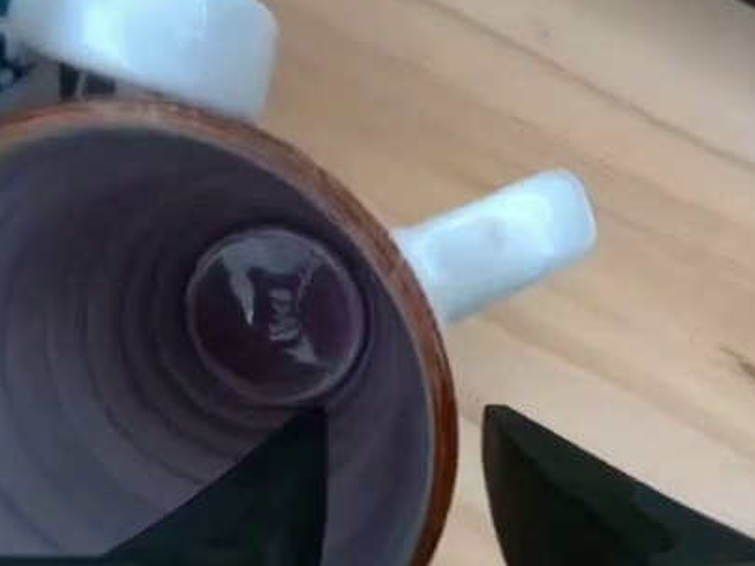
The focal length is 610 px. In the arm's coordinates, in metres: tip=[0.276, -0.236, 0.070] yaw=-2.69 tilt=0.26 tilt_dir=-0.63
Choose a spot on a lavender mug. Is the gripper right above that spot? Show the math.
Lavender mug: at (126, 283)
Going straight down, the gripper lands at: (411, 426)
Gap right in the picture ≈ -0.067 m
Gap up in the picture ≈ 0.022 m
Picture right, in the arm's axes = (cos(yaw), sin(yaw)) = (cos(-2.69), sin(-2.69)) = (-0.900, -0.436)
Picture up, in the arm's axes = (-sin(yaw), cos(yaw)) = (0.436, -0.900)
Move = gap right × picture right + gap up × picture up = -0.067 × (-0.900, -0.436) + 0.022 × (0.436, -0.900) = (0.070, 0.009) m
Target = tip + move = (0.276, -0.236) + (0.070, 0.009) = (0.346, -0.227) m
Length of the move = √(0.070² + 0.009²) = 0.071 m
Lined up (within 0.02 m)? 0.071 ≥ 0.02, so no
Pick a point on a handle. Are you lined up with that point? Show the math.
Handle: at (485, 247)
Going straight down, the gripper lands at: (411, 426)
Gap right in the picture ≈ 0.012 m
Gap up in the picture ≈ 0.031 m
Picture right, in the arm's axes = (cos(yaw), sin(yaw)) = (cos(-2.69), sin(-2.69)) = (-0.900, -0.436)
Picture up, in the arm's axes = (-sin(yaw), cos(yaw)) = (0.436, -0.900)
Move = gap right × picture right + gap up × picture up = 0.012 × (-0.900, -0.436) + 0.031 × (0.436, -0.900) = (0.003, -0.033) m
Target = tip + move = (0.276, -0.236) + (0.003, -0.033) = (0.279, -0.269) m
Length of the move = √(0.003² + (-0.033)²) = 0.033 m
Lined up (within 0.02 m)? 0.033 ≥ 0.02, so no
